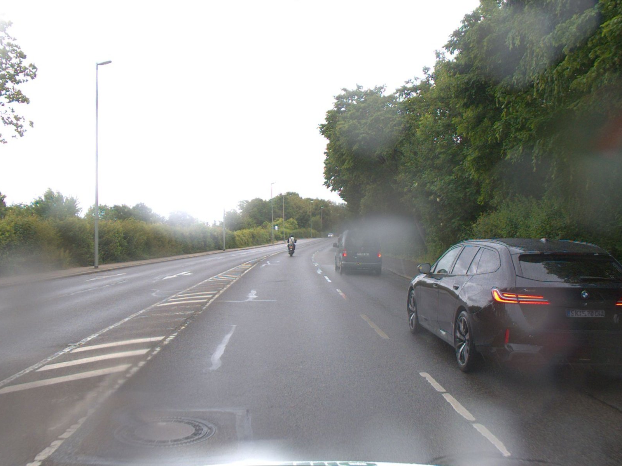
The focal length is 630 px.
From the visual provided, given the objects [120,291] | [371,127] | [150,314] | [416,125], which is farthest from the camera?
[371,127]

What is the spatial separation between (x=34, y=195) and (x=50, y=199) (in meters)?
1.12

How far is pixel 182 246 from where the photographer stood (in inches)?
2173

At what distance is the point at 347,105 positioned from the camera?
36.4 metres

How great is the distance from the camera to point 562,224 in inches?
618

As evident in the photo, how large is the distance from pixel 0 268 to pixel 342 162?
20.2 metres

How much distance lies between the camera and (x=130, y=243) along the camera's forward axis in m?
41.5

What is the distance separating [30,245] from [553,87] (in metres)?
22.0

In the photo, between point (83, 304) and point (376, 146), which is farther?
point (376, 146)

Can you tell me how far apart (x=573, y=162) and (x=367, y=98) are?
2272 cm

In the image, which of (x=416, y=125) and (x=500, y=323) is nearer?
(x=500, y=323)

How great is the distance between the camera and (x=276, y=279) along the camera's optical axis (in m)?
22.3

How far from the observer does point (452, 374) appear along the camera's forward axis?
7.22 metres

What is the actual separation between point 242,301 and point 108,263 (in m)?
24.5

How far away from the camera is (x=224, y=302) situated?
47.2 ft

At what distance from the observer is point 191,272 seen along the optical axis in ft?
90.1

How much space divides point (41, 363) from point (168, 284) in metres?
12.9

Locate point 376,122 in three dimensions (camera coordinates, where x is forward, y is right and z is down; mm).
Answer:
(33400, 3497, -5575)

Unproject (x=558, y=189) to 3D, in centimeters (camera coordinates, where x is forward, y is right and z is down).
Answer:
(1564, 609, -103)

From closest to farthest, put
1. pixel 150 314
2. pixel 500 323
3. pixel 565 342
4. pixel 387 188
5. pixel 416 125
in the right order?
pixel 565 342
pixel 500 323
pixel 150 314
pixel 416 125
pixel 387 188

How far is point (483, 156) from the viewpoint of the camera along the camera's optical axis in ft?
65.7

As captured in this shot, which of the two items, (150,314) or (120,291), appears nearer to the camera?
(150,314)

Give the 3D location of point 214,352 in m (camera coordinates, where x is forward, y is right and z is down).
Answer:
(8.24, -1.27, 1.49)
